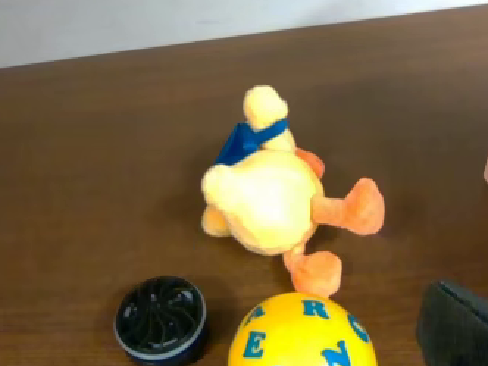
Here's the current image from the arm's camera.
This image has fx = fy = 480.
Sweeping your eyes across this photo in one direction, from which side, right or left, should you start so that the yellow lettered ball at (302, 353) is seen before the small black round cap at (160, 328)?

right

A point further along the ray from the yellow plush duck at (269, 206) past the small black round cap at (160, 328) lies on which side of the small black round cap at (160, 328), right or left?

left

